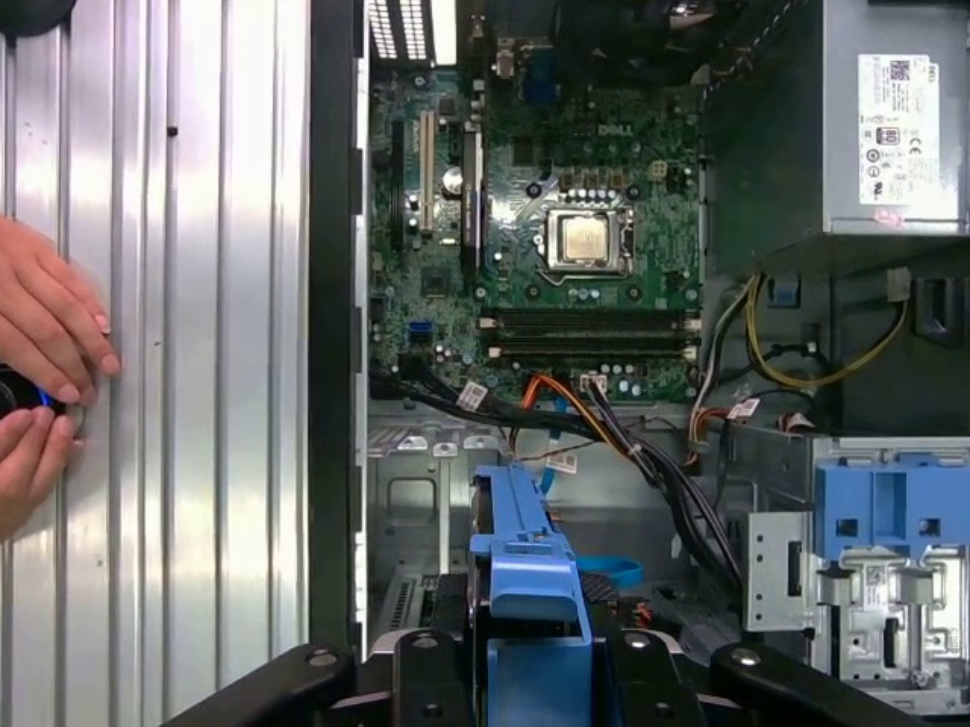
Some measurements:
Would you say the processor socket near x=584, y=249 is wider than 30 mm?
Yes

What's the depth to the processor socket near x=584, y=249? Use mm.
443 mm

